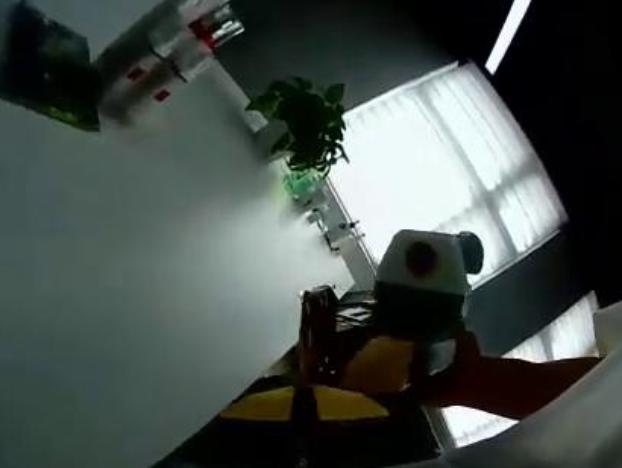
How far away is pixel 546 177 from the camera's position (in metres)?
2.25

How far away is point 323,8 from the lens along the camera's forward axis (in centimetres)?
259.6

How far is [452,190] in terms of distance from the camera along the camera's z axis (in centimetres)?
240.0

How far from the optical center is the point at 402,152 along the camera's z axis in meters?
2.50

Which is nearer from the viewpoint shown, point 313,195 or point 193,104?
point 193,104

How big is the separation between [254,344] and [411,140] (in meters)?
2.50

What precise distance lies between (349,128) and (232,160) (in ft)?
6.94

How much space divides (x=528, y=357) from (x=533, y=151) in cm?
178.9

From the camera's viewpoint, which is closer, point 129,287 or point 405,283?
point 129,287

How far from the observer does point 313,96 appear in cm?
106.2

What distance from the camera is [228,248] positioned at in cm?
41.2

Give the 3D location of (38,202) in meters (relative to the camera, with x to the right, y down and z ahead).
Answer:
(-0.170, -0.021, 0.146)

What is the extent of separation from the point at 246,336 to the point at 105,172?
221 mm

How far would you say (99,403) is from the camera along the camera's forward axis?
126mm

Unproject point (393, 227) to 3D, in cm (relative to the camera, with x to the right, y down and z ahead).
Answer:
(64.9, -5.5, 245.9)

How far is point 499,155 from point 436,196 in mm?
729

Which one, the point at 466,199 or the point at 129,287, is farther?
the point at 466,199

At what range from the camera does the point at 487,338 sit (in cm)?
218.0

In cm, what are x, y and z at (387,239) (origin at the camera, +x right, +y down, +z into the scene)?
(59.9, 4.0, 246.0)

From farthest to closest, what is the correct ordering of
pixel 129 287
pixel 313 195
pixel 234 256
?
pixel 313 195 → pixel 234 256 → pixel 129 287

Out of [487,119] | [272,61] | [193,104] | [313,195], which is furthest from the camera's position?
[272,61]

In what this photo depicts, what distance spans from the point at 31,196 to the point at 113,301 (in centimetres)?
8.9

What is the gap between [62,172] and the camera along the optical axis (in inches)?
6.98
